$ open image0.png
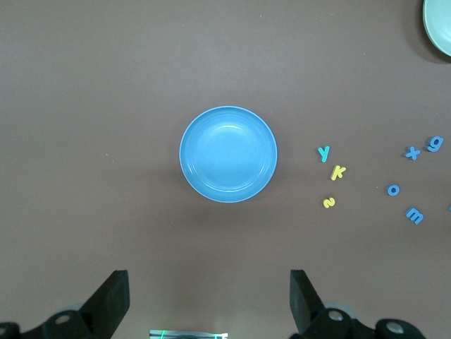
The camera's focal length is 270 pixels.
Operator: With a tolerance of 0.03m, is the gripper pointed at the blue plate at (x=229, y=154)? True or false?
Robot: false
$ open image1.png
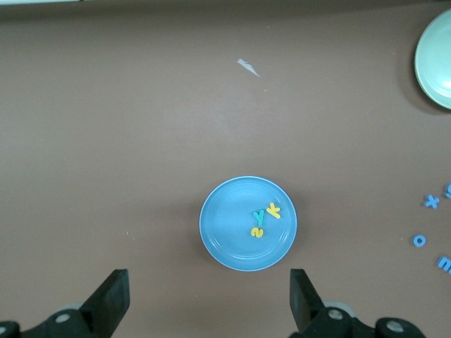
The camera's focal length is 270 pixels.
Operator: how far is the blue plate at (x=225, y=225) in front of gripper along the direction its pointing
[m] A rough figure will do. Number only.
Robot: 0.40
